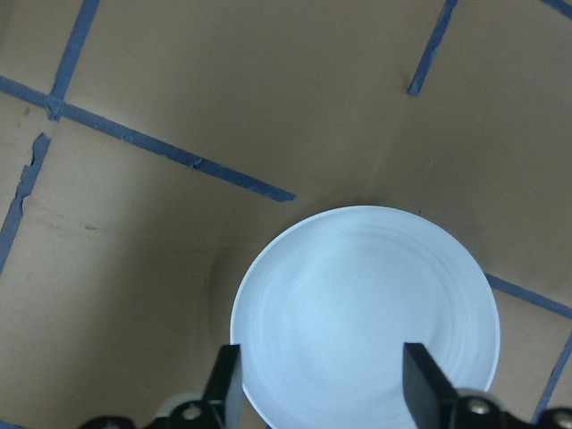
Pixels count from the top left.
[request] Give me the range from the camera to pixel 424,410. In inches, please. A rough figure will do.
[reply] The range from the camera to pixel 424,410 is 5 inches.
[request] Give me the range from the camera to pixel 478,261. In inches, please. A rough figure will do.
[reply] The range from the camera to pixel 478,261 is 14 inches.
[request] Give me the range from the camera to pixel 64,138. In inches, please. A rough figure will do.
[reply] The range from the camera to pixel 64,138 is 12 inches.
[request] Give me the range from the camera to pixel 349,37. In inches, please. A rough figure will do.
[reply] The range from the camera to pixel 349,37 is 13 inches.
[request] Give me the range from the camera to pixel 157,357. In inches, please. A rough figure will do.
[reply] The range from the camera to pixel 157,357 is 13 inches.
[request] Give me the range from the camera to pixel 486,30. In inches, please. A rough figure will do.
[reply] The range from the camera to pixel 486,30 is 13 inches.
